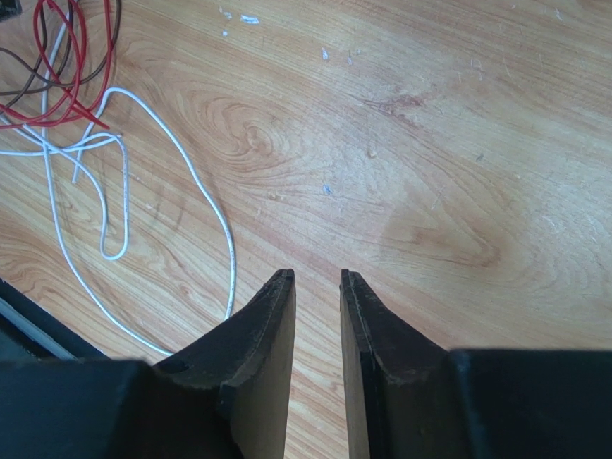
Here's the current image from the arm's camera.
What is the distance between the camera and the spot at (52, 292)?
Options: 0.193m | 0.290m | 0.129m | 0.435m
0.290m
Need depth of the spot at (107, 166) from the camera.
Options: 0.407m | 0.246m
0.246m
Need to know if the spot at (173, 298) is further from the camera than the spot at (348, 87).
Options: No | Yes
Yes
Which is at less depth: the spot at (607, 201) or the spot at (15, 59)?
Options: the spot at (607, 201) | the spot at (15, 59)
the spot at (607, 201)
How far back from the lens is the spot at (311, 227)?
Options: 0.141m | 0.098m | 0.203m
0.203m
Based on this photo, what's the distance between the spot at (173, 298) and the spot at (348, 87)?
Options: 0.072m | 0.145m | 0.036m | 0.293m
0.145m
